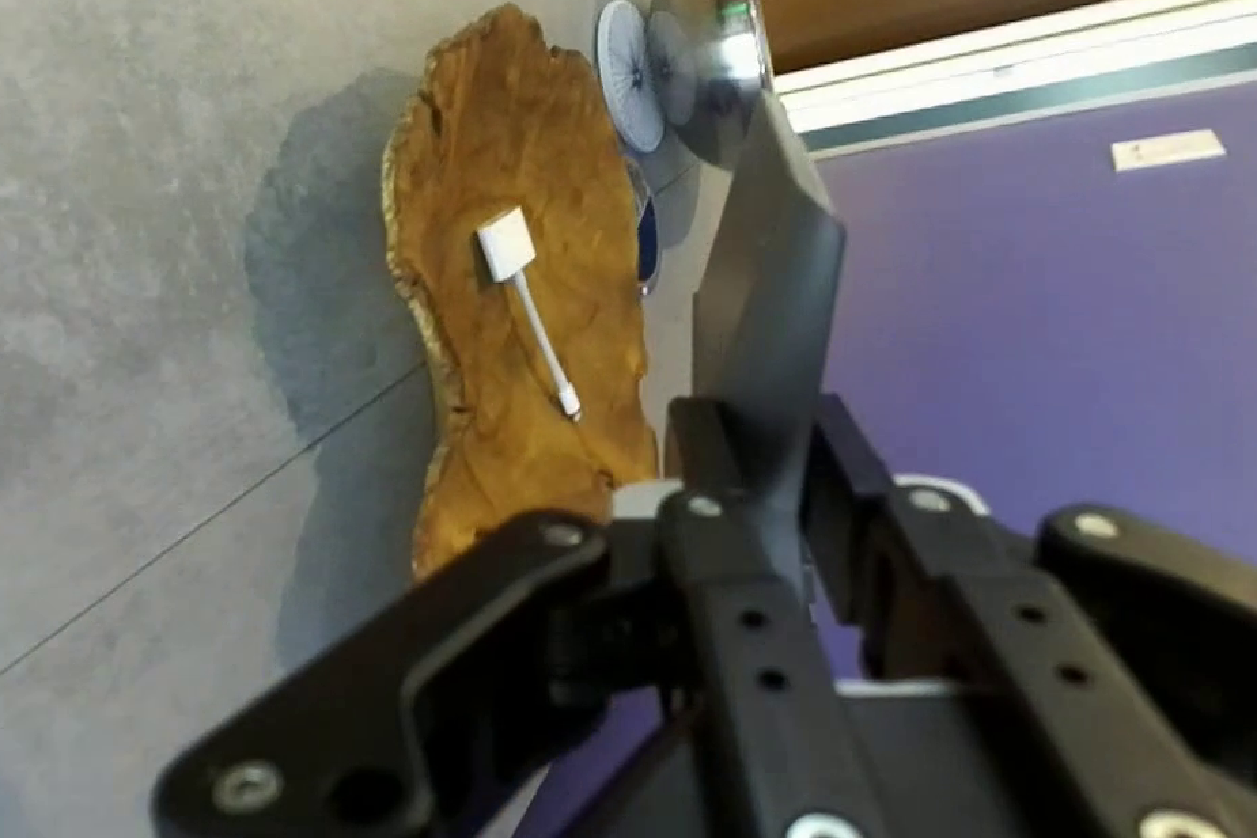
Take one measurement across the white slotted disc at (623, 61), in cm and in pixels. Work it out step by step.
Physical span ≈ 9.9 cm
Endpoints: (612, 2), (642, 152)
Span in pixels = √((642 − 612)² + (152 − 2)²) = 153 px
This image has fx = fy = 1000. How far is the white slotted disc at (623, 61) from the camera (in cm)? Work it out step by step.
Distance from the camera = focal length × physical span / span in pixels = 1000 × 9.9 / 153 = 64.7 cm
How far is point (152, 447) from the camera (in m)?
0.304
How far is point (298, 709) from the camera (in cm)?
9.1
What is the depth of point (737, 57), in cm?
64.2
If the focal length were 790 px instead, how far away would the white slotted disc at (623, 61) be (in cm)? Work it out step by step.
Distance from the camera = focal length × physical span / span in pixels = 790 × 9.9 / 153 = 51.1 cm
